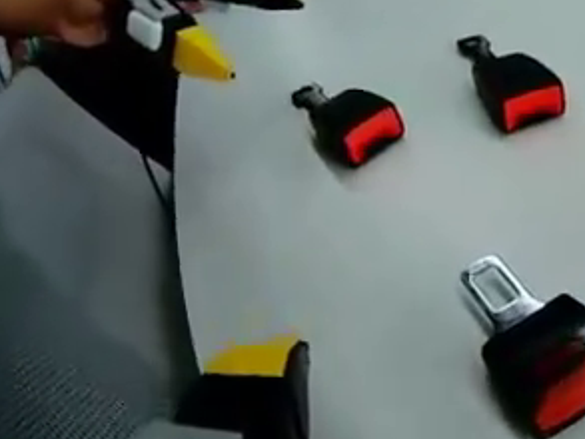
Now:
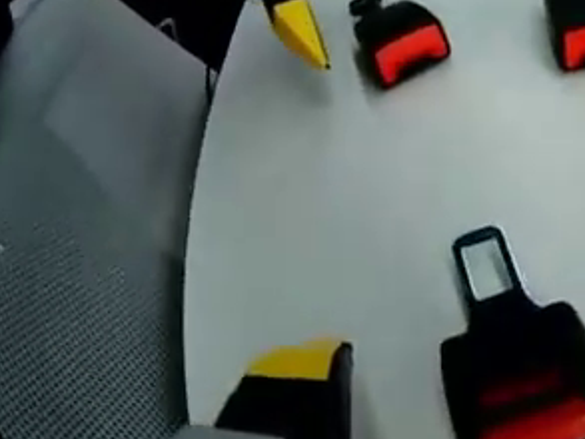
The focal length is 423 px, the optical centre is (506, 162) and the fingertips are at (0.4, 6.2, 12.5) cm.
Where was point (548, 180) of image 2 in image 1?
[515, 216]
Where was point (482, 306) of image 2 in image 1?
[501, 315]
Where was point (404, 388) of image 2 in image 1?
[452, 394]
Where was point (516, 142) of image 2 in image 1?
[481, 193]
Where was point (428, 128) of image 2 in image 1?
[402, 195]
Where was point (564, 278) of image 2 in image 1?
[552, 282]
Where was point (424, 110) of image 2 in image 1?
[394, 181]
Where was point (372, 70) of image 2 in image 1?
[339, 154]
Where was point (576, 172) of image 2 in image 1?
[535, 206]
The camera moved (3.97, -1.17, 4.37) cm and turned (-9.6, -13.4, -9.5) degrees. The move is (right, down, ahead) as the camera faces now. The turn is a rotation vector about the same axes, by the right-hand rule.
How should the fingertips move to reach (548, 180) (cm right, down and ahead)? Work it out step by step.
Same point in image 1: (515, 216)
Lens distortion: small
With the camera's turn undone = (515, 216) rotated by (9.6, 13.4, 9.5) degrees = (612, 155)
Disparity in x = 612 - 548 = 64 px
Pixels from centre = 612 - 506 = 106 px
Depth = (focal length * move right - pixels from centre * move ahead) / disparity = (423 * 3.97 - 106 * 4.37) / 64 = (1679.31 - 463.22) / 64 = 1216.09 / 64 = 19.0 cm
Right of the camera = (x - centre x) * depth / focal length = (548 - 506) * 19.0 / 423 = 1.9 cm
Down from the camera = (y - centre y) * depth / focal length = (180 - 162) * 19.0 / 423 = 0.8 cm
From the fingertips = (right, down, depth) - fingertips = (1.9, 0.8, 19.0) - (0.4, 6.2, 12.5) = (1.5, -5.4, 6.5) cm
Would the fingertips close on that exact spot? no
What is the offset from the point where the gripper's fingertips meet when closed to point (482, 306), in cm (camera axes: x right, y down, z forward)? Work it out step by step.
Same point in image 1: (501, 315)
Lens distortion: small
With the camera's turn undone = (501, 315) rotated by (9.6, 13.4, 9.5) degrees = (580, 246)
Disparity in x = 580 - 482 = 98 px
Pixels from centre = 580 - 506 = 74 px
Depth = (focal length * move right - pixels from centre * move ahead) / disparity = (423 * 3.97 - 74 * 4.37) / 98 = (1679.31 - 323.38) / 98 = 1355.93 / 98 = 13.8 cm
Right of the camera ≈ -0.9 cm
Down from the camera ≈ 4.9 cm
From the fingertips = (right, down, depth) - fingertips = (-0.9, 4.9, 13.8) - (0.4, 6.2, 12.5) = (-1.3, -1.3, 1.3) cm
Would the fingertips close on that exact spot? maybe
